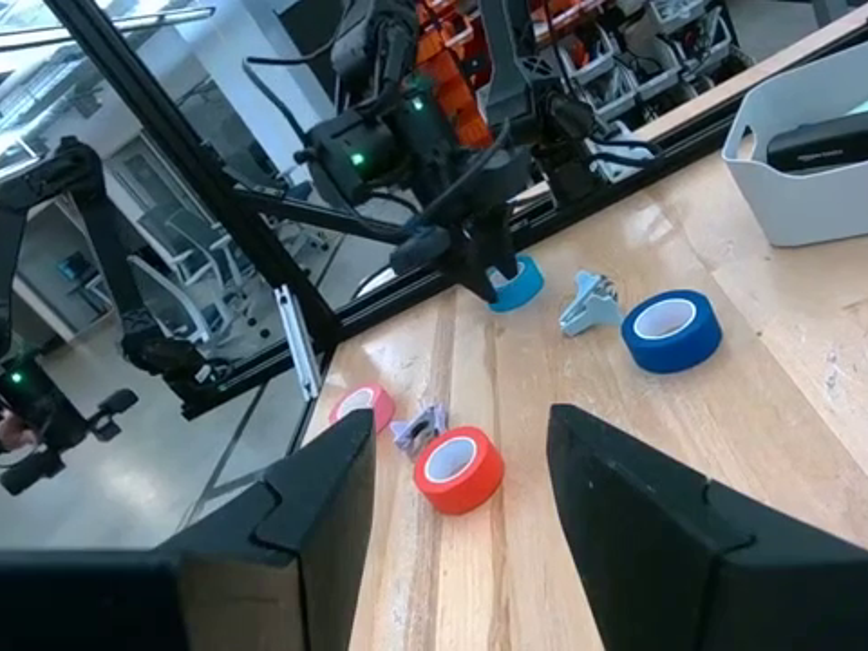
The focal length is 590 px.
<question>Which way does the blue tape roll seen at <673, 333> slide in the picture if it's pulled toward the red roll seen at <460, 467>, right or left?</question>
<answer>Left.</answer>
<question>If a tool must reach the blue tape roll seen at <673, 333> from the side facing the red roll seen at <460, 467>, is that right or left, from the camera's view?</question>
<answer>Left.</answer>
